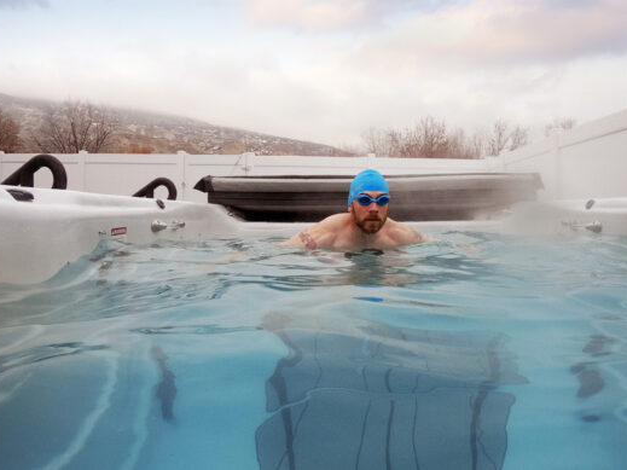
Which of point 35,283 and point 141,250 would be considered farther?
point 141,250

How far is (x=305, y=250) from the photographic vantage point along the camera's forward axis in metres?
2.63

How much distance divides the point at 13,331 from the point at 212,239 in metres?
2.31

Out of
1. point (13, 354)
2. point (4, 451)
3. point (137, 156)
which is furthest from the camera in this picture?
point (137, 156)

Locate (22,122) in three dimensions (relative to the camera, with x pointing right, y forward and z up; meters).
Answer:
(-8.66, 14.67, 3.36)

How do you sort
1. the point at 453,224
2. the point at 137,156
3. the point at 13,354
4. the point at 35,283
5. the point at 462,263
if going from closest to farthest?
the point at 13,354 < the point at 35,283 < the point at 462,263 < the point at 453,224 < the point at 137,156

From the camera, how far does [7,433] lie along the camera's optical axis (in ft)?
2.43

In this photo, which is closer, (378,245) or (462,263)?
(462,263)

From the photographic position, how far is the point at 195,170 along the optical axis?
8.69 meters

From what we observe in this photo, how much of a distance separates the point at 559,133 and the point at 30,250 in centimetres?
550

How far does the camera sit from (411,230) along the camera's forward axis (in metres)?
2.89

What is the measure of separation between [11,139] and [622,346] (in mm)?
14839

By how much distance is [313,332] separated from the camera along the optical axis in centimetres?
107

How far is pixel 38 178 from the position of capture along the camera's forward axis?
378 inches

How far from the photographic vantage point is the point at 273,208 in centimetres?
455

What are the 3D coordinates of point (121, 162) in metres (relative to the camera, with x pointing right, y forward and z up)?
(-3.64, 9.19, 1.38)

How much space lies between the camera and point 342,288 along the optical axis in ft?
5.15

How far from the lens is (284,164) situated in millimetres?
8710

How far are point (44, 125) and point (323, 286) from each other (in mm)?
17703

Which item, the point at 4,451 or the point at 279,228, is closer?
the point at 4,451

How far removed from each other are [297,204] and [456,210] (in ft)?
5.04

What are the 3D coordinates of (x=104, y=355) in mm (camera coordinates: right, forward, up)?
(-423, 984, -246)

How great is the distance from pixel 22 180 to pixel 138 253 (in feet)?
2.09
